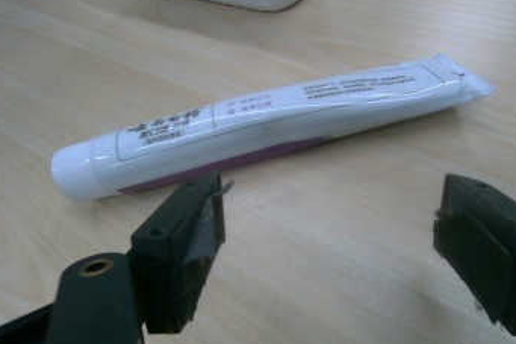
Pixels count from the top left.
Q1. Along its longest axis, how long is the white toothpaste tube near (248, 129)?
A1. 19.6 cm

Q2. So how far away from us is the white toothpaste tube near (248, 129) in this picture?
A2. 14.5 cm

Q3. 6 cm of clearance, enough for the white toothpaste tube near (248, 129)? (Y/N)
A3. Y

